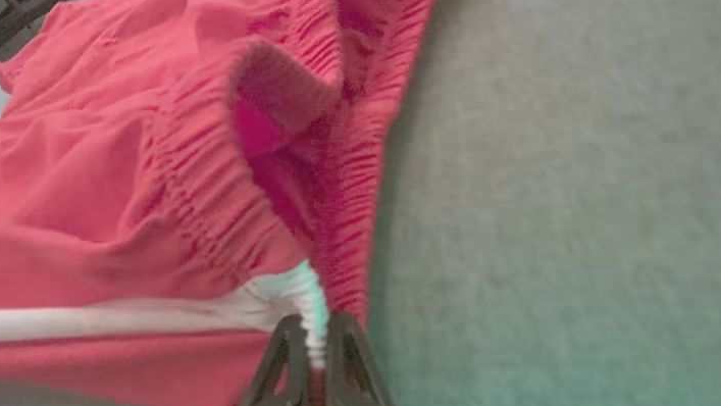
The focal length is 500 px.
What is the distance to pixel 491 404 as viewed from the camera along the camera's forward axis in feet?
0.325

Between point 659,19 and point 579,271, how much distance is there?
8.0cm

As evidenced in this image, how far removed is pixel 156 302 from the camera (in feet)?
0.366

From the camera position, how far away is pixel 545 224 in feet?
0.393

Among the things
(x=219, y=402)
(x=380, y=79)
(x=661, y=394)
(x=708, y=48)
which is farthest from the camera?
(x=380, y=79)

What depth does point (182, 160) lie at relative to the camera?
10.1cm

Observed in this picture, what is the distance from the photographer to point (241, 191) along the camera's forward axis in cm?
10.0

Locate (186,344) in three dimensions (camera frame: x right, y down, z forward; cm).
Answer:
(-4.0, 3.2, 10.8)

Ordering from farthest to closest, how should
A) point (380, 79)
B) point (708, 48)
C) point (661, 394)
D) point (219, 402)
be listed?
point (380, 79) > point (708, 48) > point (219, 402) > point (661, 394)

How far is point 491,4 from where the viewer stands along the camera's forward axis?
181 mm

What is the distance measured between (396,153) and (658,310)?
7.8 cm

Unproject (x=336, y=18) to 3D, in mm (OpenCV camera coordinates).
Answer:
(-8, -54, 162)

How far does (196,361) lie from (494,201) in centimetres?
8.2

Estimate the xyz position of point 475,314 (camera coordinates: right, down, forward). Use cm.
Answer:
(2.6, 2.5, 11.2)

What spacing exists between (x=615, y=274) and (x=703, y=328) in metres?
0.018

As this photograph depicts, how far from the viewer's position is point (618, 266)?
10.8 centimetres

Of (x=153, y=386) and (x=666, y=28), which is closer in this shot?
(x=153, y=386)

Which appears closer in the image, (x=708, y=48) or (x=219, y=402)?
(x=219, y=402)

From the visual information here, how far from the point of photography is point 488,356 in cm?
10.5

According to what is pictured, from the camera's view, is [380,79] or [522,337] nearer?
[522,337]

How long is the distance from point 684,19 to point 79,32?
0.277 metres

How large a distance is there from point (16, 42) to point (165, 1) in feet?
8.316

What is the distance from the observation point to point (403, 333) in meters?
0.115
